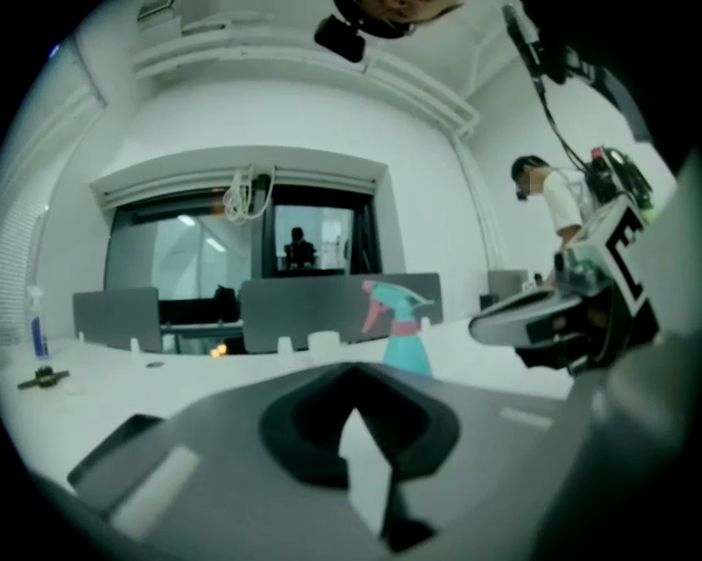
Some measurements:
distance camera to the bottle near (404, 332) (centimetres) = 18.6
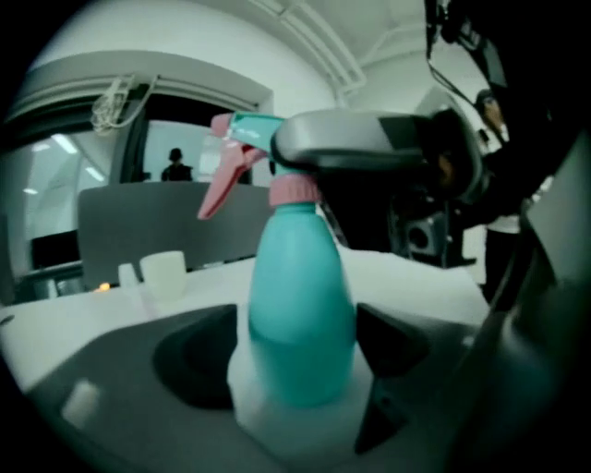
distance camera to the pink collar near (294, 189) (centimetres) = 8.6
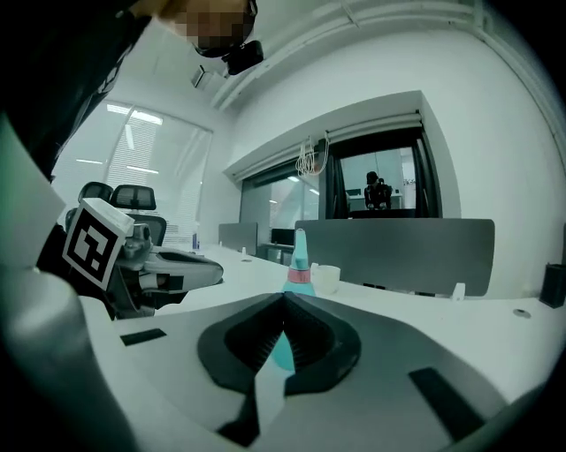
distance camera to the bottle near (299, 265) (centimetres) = 15.6
